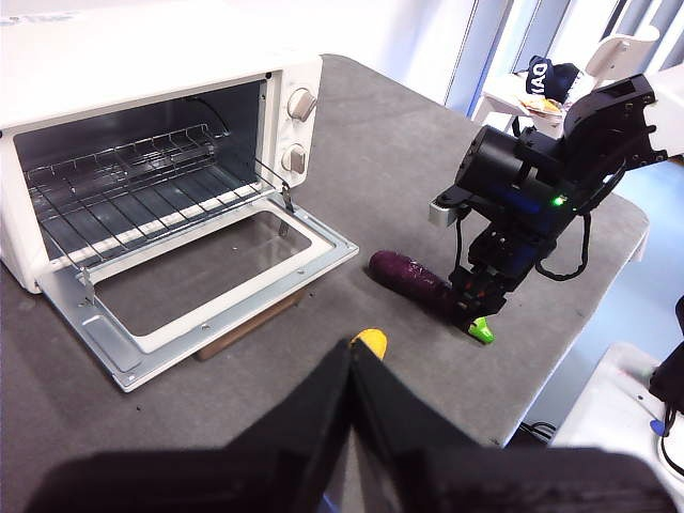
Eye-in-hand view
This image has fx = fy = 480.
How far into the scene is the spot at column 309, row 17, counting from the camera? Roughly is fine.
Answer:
approximately 1070 mm
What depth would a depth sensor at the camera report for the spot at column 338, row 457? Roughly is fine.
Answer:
approximately 101 mm
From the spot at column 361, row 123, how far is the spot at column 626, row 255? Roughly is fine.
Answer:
approximately 503 mm
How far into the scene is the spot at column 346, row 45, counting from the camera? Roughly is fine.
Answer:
approximately 1217 mm
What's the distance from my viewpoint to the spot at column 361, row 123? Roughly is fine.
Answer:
approximately 917 mm
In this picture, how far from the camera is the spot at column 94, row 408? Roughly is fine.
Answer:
approximately 421 mm
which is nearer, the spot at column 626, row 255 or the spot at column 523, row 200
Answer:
the spot at column 523, row 200
